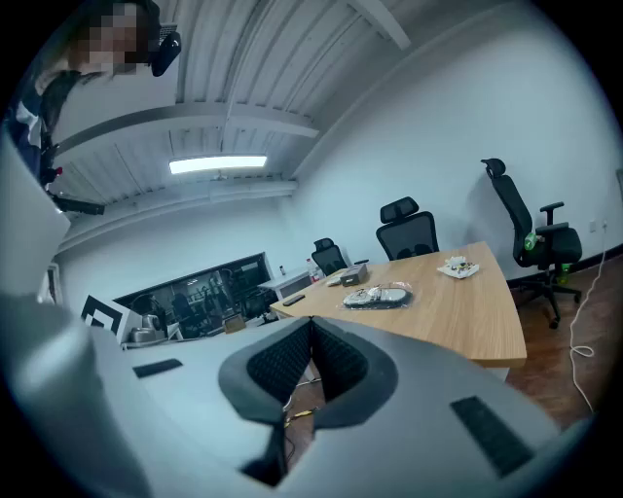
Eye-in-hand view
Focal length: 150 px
1. For this image, is the camera closer to the surface at <276, 289> or not, when compared with the surface at <384, 125>?
No.
2. From where the camera sits, does the surface at <238, 137> lie nearer than the surface at <396, 228>?
No.
3. What distance separates the surface at <290, 269> from the camera?
It's 3.23 meters away.
4. How much is the distance from the surface at <384, 125> to the surface at <215, 212>?
approx 3.08 meters
5. Please report the distance between the lens and the surface at <215, 212>.
I'd say 2.54 meters.
6. Is it more than 5 meters from the camera to the surface at <197, 258>?
No.
